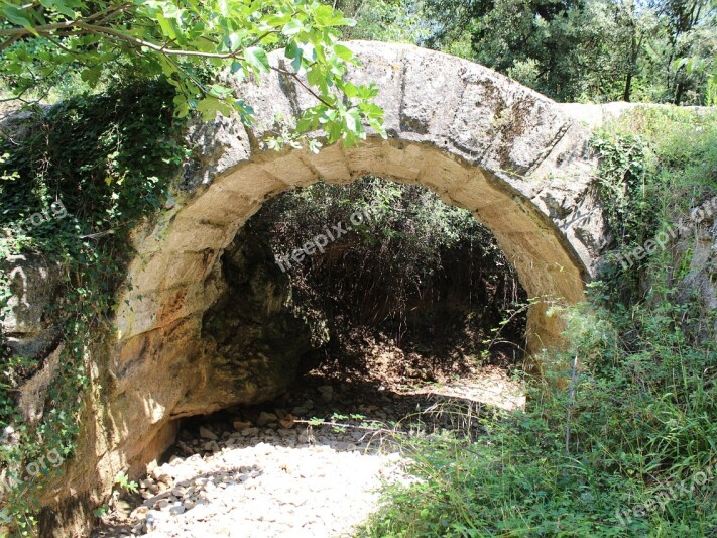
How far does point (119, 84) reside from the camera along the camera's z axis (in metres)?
3.77

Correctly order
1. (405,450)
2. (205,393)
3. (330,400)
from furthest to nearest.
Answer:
(330,400) > (205,393) > (405,450)

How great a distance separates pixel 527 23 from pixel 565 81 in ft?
3.17

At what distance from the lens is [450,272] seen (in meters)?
7.44

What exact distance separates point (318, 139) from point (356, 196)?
246 cm

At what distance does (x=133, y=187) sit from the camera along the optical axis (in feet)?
11.5

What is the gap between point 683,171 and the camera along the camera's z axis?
3827 millimetres

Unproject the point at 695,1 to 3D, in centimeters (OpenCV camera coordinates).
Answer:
(456, -362, 803)

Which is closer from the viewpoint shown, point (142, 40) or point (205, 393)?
point (142, 40)

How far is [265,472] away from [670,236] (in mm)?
3319

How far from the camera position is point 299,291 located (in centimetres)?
652

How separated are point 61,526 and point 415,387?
13.4ft

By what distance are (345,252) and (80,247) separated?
3.69 metres

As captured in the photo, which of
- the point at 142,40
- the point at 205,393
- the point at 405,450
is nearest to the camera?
the point at 142,40

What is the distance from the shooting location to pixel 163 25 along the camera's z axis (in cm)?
241

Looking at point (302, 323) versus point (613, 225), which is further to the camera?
point (302, 323)

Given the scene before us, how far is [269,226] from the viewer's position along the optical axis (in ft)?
20.2

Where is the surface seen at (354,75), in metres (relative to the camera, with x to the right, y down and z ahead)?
(-0.03, -1.23, 3.76)

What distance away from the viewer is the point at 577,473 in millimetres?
2731

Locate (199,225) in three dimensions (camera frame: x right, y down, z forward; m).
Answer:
(-1.15, -0.31, 4.24)

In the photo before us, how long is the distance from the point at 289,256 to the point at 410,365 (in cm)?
207

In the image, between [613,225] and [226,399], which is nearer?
[613,225]

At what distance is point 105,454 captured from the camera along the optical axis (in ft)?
12.8
